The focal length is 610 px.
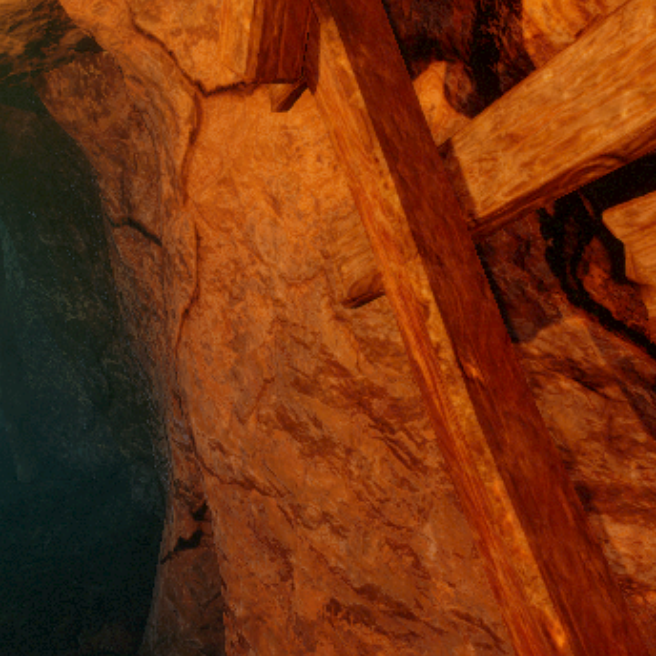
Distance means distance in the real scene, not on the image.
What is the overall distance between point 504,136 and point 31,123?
4.85 metres

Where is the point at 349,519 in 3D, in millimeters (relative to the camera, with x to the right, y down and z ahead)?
(75, 832, 2711)

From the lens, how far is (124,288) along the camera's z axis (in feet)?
15.8

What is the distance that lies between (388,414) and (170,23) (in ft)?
6.74

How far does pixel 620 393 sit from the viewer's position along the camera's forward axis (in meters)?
1.79

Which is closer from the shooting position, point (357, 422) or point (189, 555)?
point (357, 422)

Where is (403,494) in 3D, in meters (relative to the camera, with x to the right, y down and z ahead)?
(0.28, 0.67, 2.54)

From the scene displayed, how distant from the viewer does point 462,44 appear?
178cm

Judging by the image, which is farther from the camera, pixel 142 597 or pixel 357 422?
pixel 142 597

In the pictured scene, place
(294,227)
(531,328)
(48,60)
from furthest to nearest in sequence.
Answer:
(48,60) → (294,227) → (531,328)

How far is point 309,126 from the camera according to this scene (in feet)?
7.71

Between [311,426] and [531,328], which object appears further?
[311,426]

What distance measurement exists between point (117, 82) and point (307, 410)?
2540 millimetres

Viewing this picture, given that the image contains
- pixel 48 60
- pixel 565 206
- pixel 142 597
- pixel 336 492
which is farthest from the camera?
pixel 142 597

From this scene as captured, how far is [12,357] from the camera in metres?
7.91

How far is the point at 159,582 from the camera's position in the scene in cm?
430

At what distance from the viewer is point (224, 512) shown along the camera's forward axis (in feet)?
10.7

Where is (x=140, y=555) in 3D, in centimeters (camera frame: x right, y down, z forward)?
(-194, 232, 604)

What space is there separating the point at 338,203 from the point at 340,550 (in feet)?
4.95

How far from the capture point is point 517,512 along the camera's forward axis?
1.29 meters

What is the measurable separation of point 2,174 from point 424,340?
5.43 m

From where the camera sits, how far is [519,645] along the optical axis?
1.35 m

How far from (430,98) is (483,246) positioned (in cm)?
49
